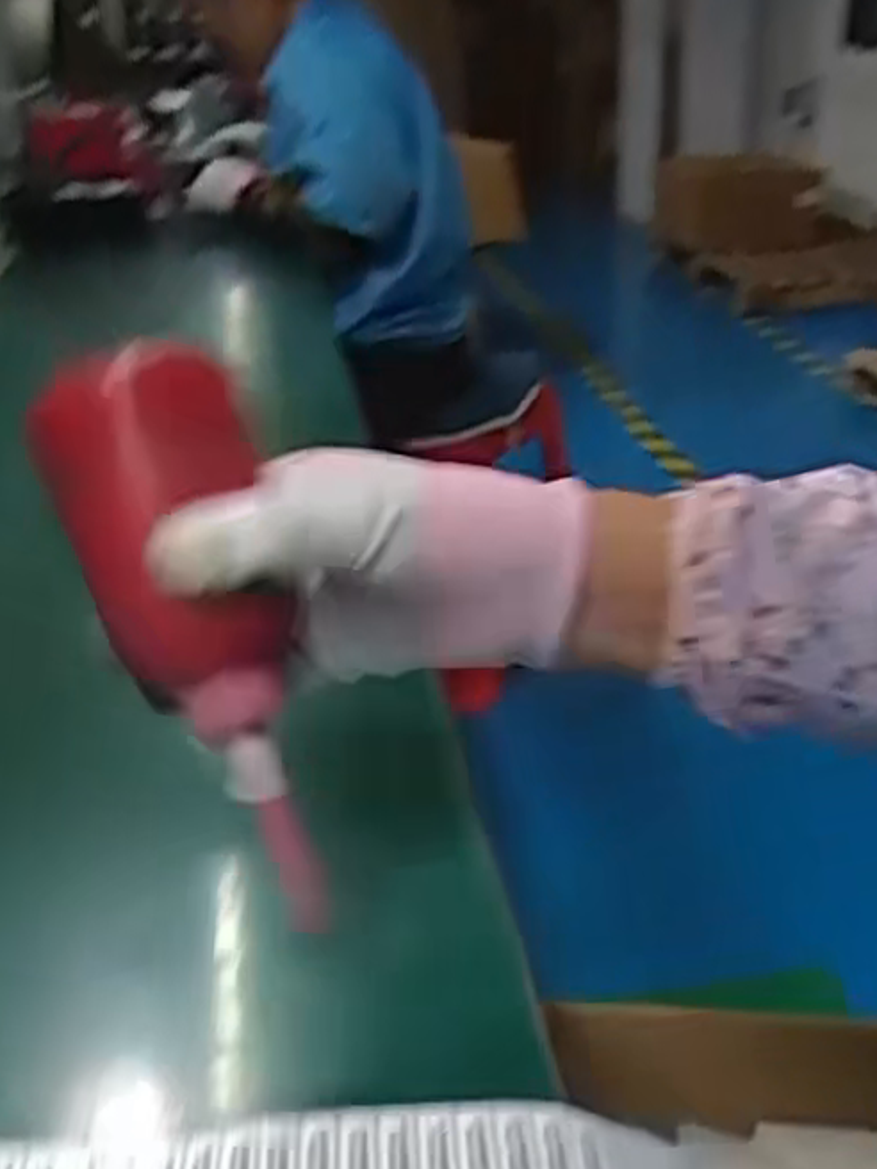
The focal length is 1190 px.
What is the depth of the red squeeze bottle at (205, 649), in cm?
36.5
